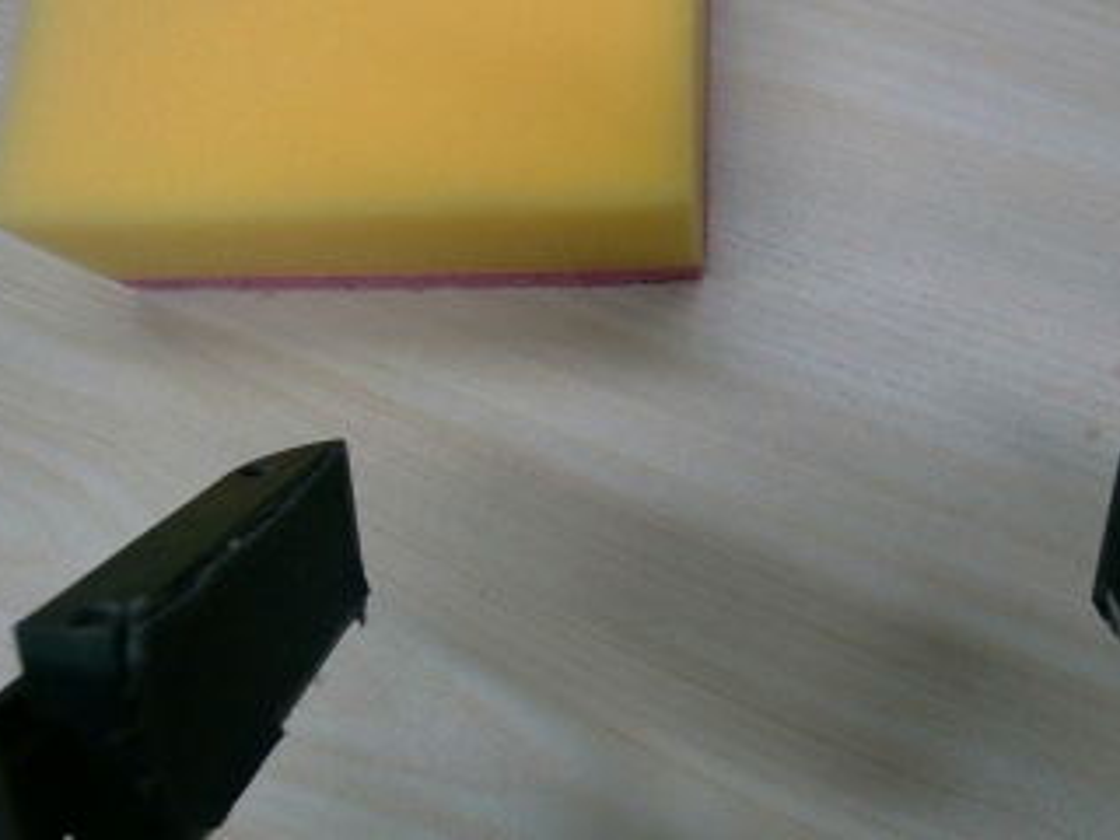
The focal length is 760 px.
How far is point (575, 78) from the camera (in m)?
0.109
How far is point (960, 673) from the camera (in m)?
0.119
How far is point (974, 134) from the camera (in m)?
0.136
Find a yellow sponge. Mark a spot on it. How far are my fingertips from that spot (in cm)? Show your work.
Where the fingertips would meet: at (720, 463), depth ≈ 11.2 cm
Yellow sponge: at (250, 141), depth ≈ 11.2 cm
Ahead = object depth - fingertip depth = 11.2 - 11.2 = 0.0 cm
Right of the fingertips ≈ -7.0 cm
Down from the fingertips ≈ -4.8 cm
Distance = sqrt(ahead^2 + right^2 + down^2) = sqrt(0.0^2 + (-7.0)^2 + (-4.8)^2) = 8.5 cm
